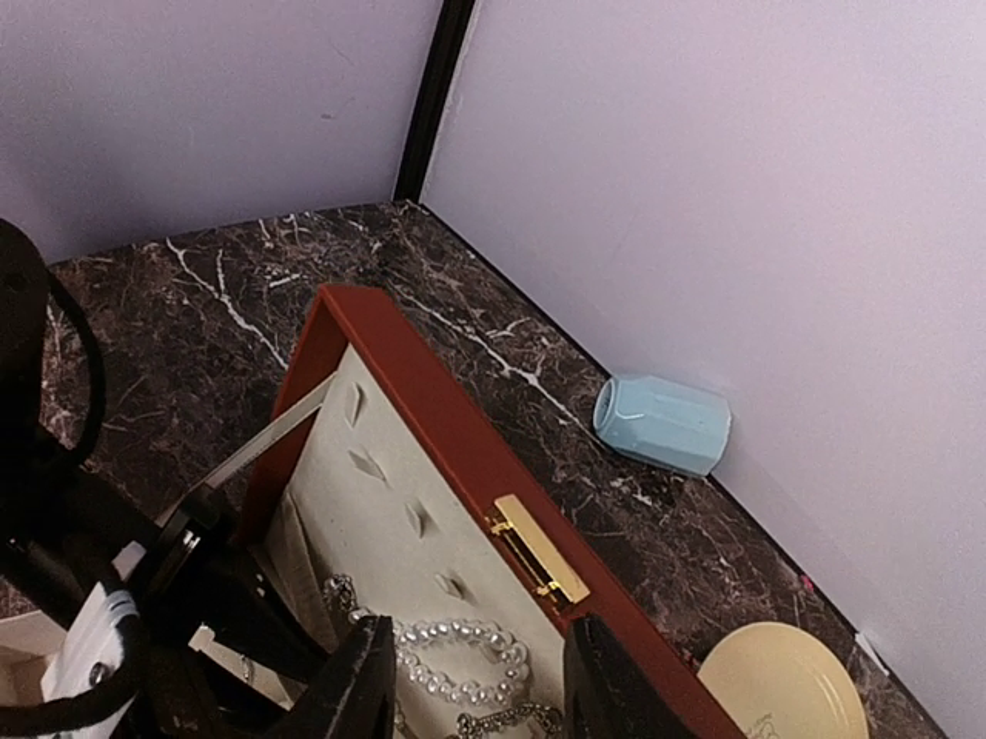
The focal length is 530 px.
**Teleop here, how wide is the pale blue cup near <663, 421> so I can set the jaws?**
About 3.0 inches

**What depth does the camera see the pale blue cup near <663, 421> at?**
About 17.0 inches

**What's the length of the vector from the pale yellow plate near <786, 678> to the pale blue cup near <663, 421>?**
About 9.8 inches

